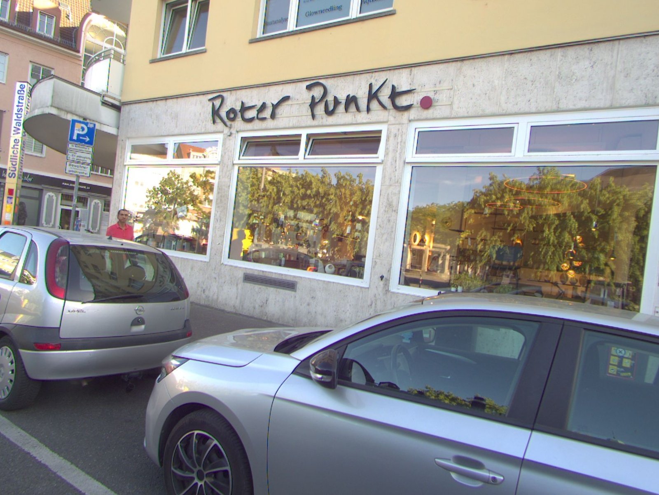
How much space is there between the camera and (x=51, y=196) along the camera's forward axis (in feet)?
77.7

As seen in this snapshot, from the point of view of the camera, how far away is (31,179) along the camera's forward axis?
2297 centimetres

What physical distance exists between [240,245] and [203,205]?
26.3 ft

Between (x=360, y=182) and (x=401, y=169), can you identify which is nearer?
(x=401, y=169)

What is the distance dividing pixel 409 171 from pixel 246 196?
3.67 meters

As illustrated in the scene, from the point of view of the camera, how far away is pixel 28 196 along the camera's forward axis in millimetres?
23278

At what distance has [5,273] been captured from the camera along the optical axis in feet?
11.8

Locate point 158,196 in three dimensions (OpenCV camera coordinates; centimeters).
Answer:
(-464, -133, 1095)

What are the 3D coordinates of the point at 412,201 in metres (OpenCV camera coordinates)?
(1.36, -0.72, 6.75)

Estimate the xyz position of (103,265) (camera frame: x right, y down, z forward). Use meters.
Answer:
(-1.99, 0.15, 3.52)

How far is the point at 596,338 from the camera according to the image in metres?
1.58

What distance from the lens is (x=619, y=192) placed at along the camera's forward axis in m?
9.45

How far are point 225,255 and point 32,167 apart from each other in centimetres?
2164

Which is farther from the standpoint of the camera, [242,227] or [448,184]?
[448,184]

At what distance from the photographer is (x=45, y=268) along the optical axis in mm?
3192

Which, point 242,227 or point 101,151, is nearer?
point 242,227

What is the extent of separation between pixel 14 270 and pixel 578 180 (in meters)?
7.18

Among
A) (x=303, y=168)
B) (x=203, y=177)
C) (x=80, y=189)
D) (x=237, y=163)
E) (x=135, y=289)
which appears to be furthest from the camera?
(x=80, y=189)

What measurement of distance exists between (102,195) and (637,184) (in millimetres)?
26744

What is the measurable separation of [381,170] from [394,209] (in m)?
0.68

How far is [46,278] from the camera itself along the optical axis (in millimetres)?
3086

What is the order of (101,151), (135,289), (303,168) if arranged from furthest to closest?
(101,151) > (303,168) > (135,289)

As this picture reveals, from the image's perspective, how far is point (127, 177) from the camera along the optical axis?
993 centimetres
